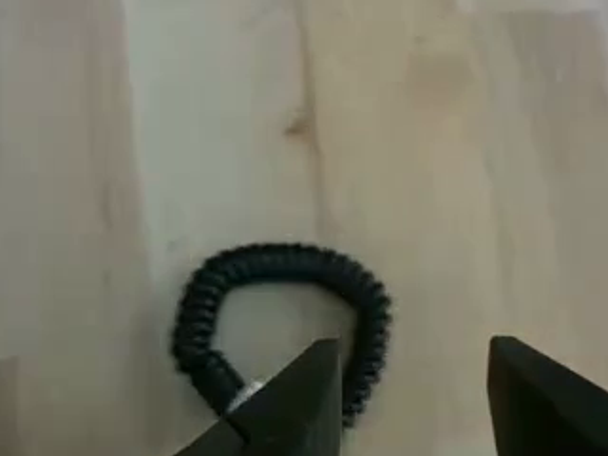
camera to the bench located at (563, 158) distance pls
I need it in millimeters. No need to be exact. Answer in a sentence.
The bench located at (563, 158) is at a depth of 177 mm.
How far does the point at (253, 215) sit from the bench located at (563, 158) (millimeters)? No need to be exact. Answer in a sentence.
The vector from the bench located at (563, 158) to the point at (253, 215) has a length of 91 mm.
How far back from the lens is the point at (253, 215) (millimeters)? No need to be exact. Answer in a sentence.
Along the camera's viewing axis, the point at (253, 215) is 166 mm out.
